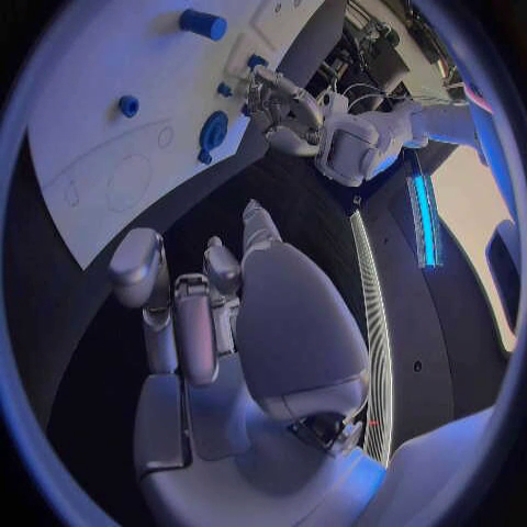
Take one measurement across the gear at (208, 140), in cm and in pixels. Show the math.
Physical span ~ 7.8 cm
Opposite edges: (199, 159), (223, 112)
Span in the image = sqrt((223 - 199)**2 + (159 - 112)**2) = 53 px
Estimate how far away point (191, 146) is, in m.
0.196
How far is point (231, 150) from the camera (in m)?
0.342
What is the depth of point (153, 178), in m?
0.160
